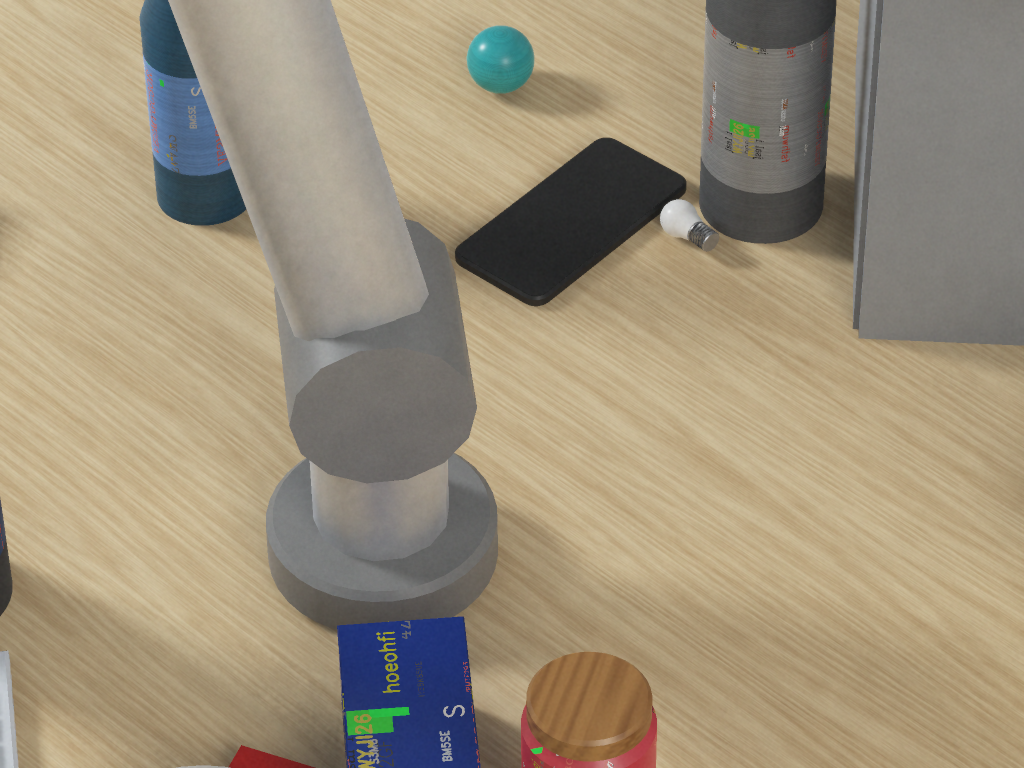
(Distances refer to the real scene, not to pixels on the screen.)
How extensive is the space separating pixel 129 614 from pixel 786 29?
0.50 meters

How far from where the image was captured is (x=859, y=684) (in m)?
2.02

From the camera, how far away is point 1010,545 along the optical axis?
209.2 centimetres

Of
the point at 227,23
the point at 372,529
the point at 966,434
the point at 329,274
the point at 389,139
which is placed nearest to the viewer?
the point at 227,23

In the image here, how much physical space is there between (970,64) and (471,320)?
34.8 centimetres

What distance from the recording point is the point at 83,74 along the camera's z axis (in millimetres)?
2399

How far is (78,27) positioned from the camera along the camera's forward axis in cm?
243.4

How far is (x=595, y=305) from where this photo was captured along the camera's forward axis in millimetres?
2238

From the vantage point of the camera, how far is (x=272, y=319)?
2231 mm

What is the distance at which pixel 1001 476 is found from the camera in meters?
2.13

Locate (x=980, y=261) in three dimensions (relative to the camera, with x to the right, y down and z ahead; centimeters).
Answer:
(27.0, -7.0, 216.7)

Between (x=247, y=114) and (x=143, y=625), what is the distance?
0.36 m

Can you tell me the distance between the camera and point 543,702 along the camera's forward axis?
5.976ft

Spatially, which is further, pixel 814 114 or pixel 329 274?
pixel 814 114

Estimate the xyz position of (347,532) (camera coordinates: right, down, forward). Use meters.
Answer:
(-0.089, 0.080, 2.030)

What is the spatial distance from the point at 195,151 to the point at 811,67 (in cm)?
37.1

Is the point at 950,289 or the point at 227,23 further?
the point at 950,289

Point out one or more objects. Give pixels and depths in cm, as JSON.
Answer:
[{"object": "bulb", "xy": [687, 224], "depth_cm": 226.3}, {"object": "ball", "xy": [500, 59], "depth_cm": 235.1}]
